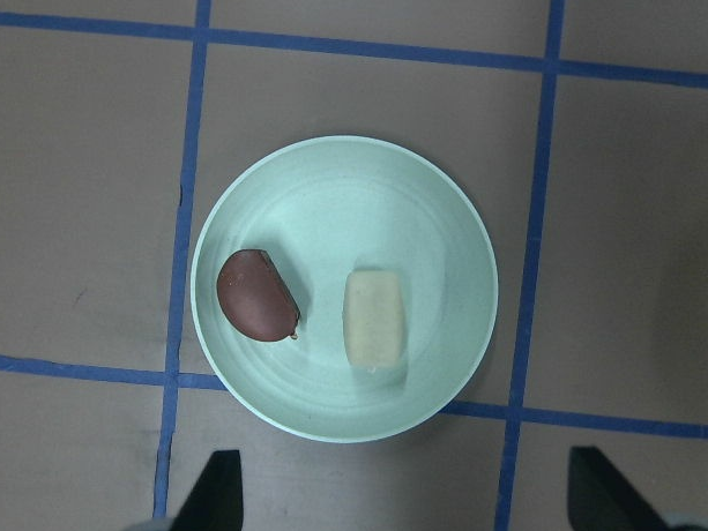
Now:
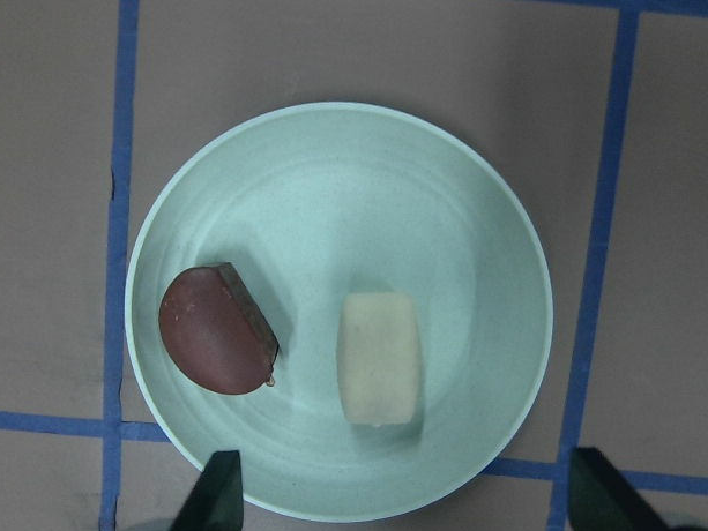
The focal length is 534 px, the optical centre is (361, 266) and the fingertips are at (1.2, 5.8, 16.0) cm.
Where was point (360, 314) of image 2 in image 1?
[360, 283]
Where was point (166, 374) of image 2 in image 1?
[217, 332]
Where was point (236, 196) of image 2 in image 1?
[271, 203]
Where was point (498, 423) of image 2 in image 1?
[461, 369]
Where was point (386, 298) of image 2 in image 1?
[379, 274]
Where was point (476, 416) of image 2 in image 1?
[445, 365]
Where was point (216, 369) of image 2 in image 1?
[256, 322]
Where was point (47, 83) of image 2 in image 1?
[136, 123]
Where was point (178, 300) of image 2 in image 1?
[232, 271]
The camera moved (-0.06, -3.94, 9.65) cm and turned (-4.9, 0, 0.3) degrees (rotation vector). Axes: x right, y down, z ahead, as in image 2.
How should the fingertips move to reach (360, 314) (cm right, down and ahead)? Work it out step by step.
In image 1: (360, 283)
Lens distortion: small
With the camera's turn undone = (360, 283) rotated by (4.9, 0, -0.3) degrees = (360, 237)
Shift in y = 237 - 314 = -77 px
Pixels from centre = 237 - 266 = -29 px
Depth = (focal length * move down - pixels from centre * move ahead) / shift = (534 * (-3.94) - (-29) * 9.65) / (-77) = (-2103.96 - (-279.85)) / (-77) = -1824.11 / (-77) = 23.7 cm
Right of the camera = (x - centre x) * depth / focal length = (360 - 361) * 23.7 / 534 = 0.0 cm
Down from the camera = (y - centre y) * depth / focal length = (314 - 266) * 23.7 / 534 = 2.1 cm
Offset = (right, down, depth) - fingertips = (0.0, 2.1, 23.7) - (1.2, 5.8, 16.0) = (-1.2, -3.7, 7.7) cm
Between the fingers? no
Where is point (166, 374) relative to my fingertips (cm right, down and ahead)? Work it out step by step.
In image 1: (217, 332)
Lens distortion: small
With the camera's turn undone = (217, 332) rotated by (4.9, 0, -0.3) degrees = (218, 287)
Shift in y = 287 - 374 = -87 px
Pixels from centre = 287 - 266 = 21 px
Depth = (focal length * move down - pixels from centre * move ahead) / shift = (534 * (-3.94) - 21 * 9.65) / (-87) = (-2103.96 - 202.65) / (-87) = -2306.61 / (-87) = 26.5 cm
Right of the camera = (x - centre x) * depth / focal length = (166 - 361) * 26.5 / 534 = -9.7 cm
Down from the camera = (y - centre y) * depth / focal length = (374 - 266) * 26.5 / 534 = 5.4 cm
Offset = (right, down, depth) - fingertips = (-9.7, 5.4, 26.5) - (1.2, 5.8, 16.0) = (-10.9, -0.4, 10.5) cm
Between the fingers? no
